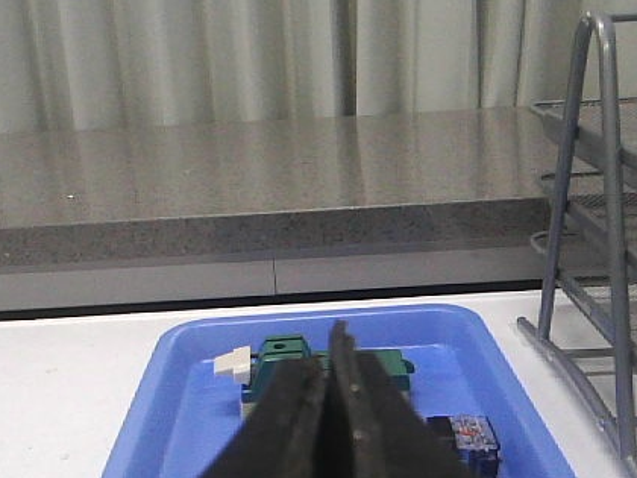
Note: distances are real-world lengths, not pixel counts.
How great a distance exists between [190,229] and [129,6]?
2.314 feet

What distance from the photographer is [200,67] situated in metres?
1.309

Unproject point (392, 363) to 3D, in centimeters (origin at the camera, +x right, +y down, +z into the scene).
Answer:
(5.3, 9.0, 54.0)

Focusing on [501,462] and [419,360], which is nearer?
[501,462]

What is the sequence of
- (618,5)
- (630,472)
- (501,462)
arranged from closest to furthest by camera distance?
1. (630,472)
2. (501,462)
3. (618,5)

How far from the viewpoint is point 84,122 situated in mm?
1289

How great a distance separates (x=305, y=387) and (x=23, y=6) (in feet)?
4.345

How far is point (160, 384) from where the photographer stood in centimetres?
54.1

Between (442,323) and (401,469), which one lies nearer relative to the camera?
(401,469)

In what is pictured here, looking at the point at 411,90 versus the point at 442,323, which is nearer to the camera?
the point at 442,323

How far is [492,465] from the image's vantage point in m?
0.435

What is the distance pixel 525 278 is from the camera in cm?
73.3

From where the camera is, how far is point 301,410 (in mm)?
99

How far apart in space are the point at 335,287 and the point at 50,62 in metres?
0.807

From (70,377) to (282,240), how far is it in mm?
226

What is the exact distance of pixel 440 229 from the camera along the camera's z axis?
0.714m

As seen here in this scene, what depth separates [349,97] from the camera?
1.327m

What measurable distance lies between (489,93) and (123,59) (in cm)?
64.7

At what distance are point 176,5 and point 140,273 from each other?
2.249 feet

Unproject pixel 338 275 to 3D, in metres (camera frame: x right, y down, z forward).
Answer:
(0.020, 0.036, 0.732)

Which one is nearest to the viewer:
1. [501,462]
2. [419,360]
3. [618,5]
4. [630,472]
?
[630,472]

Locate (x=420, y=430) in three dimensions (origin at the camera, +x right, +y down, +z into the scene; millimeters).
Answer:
(13, 24, 92)

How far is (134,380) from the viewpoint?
0.607 metres
